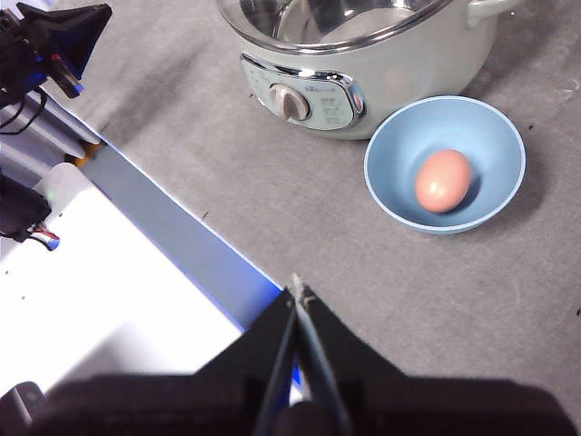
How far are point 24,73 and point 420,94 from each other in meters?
0.36

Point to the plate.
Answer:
(390, 186)

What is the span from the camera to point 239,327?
39.2 centimetres

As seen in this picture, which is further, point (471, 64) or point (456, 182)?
point (471, 64)

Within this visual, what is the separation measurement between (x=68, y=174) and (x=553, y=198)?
21.73 inches

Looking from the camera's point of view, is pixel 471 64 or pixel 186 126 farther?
pixel 186 126

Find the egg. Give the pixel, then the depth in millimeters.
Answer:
(444, 180), 334 millimeters

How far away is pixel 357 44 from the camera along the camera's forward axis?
29.5cm

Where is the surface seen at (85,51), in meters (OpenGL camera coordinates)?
(-0.214, 0.167, -0.415)

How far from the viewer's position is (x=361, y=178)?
1.334 feet

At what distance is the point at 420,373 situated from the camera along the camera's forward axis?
1.063 ft

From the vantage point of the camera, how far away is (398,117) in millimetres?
354

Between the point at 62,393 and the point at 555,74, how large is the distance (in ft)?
1.49

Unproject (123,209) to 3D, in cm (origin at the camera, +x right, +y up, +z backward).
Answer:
(-20.9, 0.9, -49.5)

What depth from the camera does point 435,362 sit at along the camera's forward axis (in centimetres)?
32.4

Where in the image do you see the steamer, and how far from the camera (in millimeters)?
(399, 68), 315 millimeters

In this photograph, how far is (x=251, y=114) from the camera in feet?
1.58

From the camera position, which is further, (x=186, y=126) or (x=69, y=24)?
(x=186, y=126)

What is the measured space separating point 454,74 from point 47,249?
48.6 cm

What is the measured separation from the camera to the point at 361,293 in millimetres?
363
